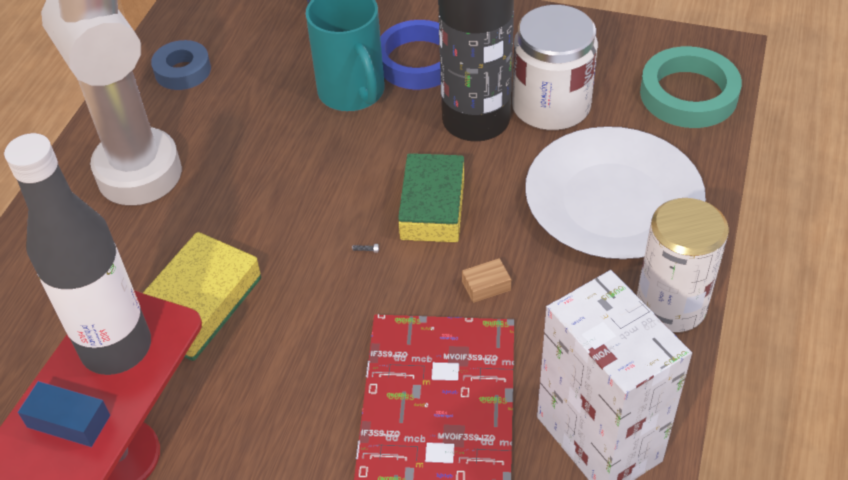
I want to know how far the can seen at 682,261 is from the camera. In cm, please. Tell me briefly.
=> 93.2 centimetres, roughly.
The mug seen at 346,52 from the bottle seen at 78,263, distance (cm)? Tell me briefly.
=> 46.5 centimetres
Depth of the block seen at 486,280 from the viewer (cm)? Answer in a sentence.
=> Its depth is about 104.0 centimetres.
